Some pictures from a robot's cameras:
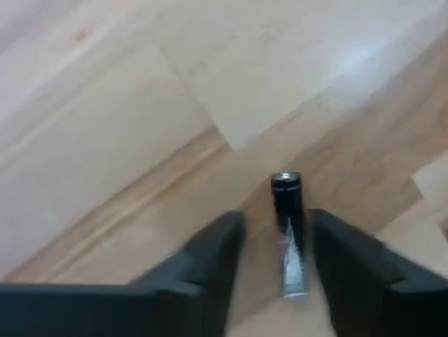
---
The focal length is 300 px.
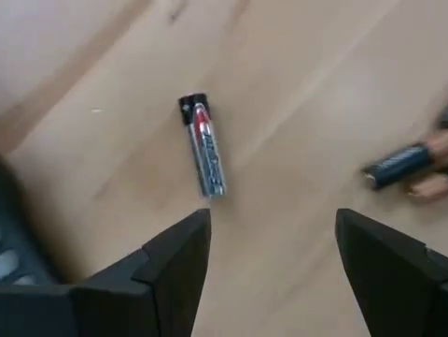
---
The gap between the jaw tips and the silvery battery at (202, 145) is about 5.7 cm.
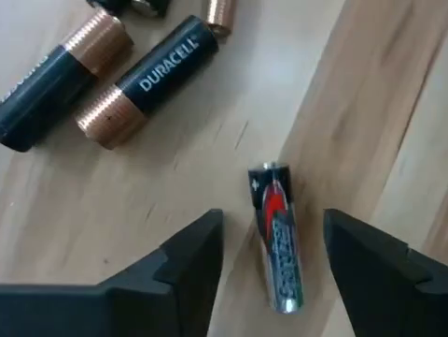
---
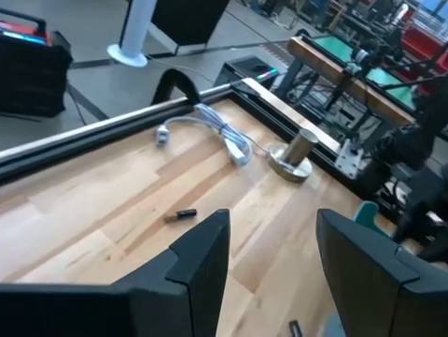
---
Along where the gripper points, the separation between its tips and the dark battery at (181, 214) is 24.3 cm.
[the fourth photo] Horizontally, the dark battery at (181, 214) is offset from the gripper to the left.
